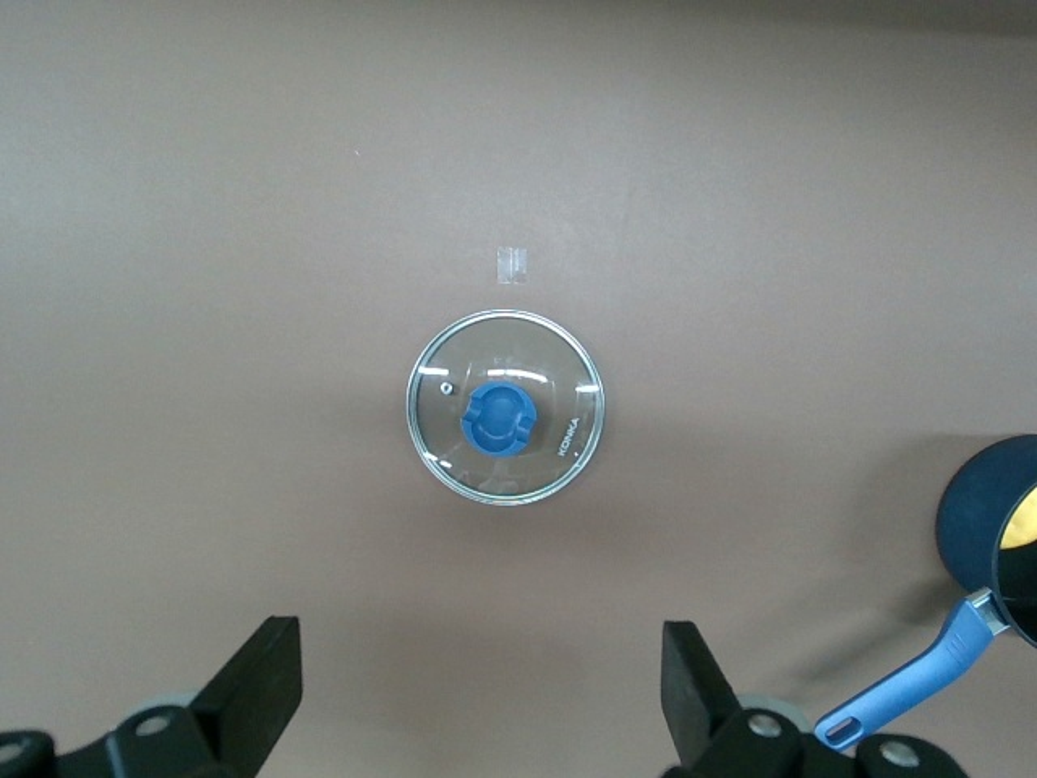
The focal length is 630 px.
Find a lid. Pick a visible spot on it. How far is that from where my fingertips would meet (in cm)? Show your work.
Where the fingertips would meet: pixel (484, 633), depth ≈ 16.4 cm
Lid: pixel (504, 410), depth ≈ 50.0 cm
Forward = object depth - fingertip depth = 50.0 - 16.4 = 33.6 cm
Right of the fingertips ≈ -0.5 cm
Down from the fingertips ≈ -5.1 cm
Total distance = sqrt(forward^2 + right^2 + down^2) = sqrt(33.6^2 + (-0.5)^2 + (-5.1)^2) = 34.0 cm
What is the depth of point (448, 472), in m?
0.561
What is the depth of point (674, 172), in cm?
51.5
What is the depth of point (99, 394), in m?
0.568
